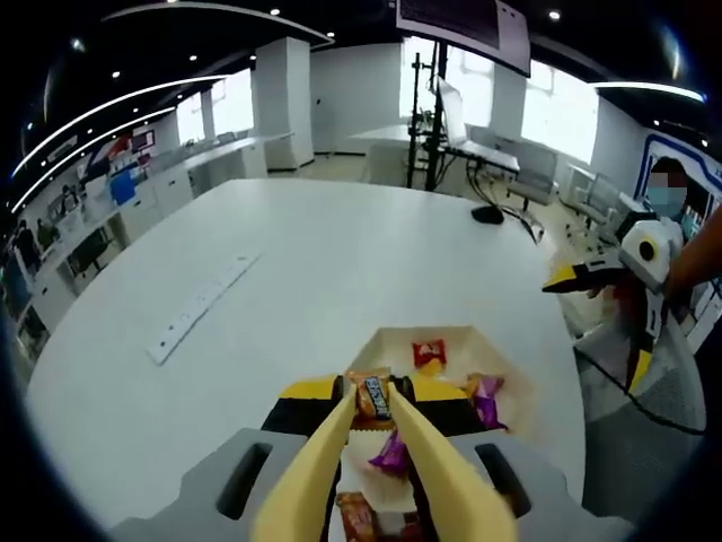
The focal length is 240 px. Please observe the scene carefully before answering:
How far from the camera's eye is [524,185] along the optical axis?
2.105 m

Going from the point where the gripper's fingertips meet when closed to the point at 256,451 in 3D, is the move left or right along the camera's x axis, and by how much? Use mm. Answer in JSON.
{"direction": "left", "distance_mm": 33}

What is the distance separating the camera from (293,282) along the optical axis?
1.226 feet

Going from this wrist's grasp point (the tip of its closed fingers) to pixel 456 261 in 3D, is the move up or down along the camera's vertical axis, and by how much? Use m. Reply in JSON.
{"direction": "up", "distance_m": 0.073}

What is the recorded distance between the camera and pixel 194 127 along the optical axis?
3.769 meters

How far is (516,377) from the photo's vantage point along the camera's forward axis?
0.691 feet

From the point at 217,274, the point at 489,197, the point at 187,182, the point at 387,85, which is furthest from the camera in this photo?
the point at 387,85

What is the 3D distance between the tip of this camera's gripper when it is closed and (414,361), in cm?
14.5

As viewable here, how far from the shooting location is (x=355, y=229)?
50.7 cm

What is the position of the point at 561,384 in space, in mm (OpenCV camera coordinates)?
(253, 147, 216)

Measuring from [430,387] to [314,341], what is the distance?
22.7 centimetres

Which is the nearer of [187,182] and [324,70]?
[187,182]

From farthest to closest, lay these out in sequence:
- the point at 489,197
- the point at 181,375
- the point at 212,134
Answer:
the point at 212,134 → the point at 489,197 → the point at 181,375

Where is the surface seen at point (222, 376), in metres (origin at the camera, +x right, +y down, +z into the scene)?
(-0.184, 0.128, 0.235)

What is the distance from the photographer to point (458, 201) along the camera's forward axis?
66.3 centimetres

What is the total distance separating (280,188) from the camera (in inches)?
29.85

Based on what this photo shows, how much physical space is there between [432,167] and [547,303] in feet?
2.340

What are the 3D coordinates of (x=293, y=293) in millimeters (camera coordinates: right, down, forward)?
(-119, 30, 356)

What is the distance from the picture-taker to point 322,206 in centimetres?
61.3

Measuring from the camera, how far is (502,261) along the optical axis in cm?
42.6

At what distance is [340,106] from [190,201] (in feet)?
11.272

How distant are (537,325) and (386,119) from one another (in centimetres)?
453.0

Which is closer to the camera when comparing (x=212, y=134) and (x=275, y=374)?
(x=275, y=374)

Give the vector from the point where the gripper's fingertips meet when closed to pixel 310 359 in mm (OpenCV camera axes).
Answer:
(-69, 52, 143)

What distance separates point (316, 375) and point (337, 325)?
0.252 feet

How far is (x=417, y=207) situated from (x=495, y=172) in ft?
13.011

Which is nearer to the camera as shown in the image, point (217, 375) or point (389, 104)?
point (217, 375)
